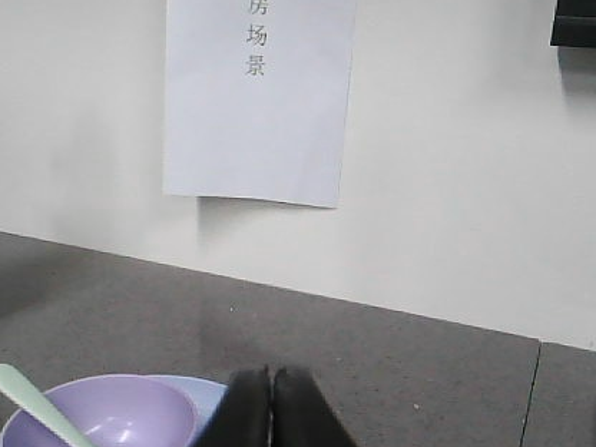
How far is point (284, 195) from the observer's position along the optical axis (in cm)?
84.8

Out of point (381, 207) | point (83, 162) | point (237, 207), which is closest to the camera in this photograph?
point (381, 207)

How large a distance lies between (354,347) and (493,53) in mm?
334

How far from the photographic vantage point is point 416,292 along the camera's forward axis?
2.738 feet

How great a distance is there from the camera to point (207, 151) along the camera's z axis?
0.836 meters

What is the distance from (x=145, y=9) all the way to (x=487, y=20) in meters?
0.399

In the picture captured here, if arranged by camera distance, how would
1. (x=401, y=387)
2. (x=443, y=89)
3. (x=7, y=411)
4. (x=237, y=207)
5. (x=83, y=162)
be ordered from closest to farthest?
1. (x=7, y=411)
2. (x=401, y=387)
3. (x=443, y=89)
4. (x=237, y=207)
5. (x=83, y=162)

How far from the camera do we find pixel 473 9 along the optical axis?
729 mm

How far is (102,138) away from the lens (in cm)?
93.0

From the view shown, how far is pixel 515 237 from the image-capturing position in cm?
77.8

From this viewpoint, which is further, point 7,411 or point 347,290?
point 347,290

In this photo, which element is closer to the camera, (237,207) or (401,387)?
(401,387)

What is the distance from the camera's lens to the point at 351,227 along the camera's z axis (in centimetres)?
84.1

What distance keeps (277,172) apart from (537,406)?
0.381 meters

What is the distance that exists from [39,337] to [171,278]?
0.207 m

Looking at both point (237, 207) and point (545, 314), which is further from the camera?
point (237, 207)

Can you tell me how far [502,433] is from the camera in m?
0.612

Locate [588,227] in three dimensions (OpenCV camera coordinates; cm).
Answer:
(30.1, 0.4, 74.9)

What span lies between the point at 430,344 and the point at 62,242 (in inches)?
21.37

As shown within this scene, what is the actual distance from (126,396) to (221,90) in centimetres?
38.2

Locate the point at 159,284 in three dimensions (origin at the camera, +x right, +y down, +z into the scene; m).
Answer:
(-0.173, 0.077, 0.888)

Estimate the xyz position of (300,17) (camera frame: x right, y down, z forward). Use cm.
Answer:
(0.3, -22.3, 77.6)

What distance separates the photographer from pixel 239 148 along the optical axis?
0.835 meters
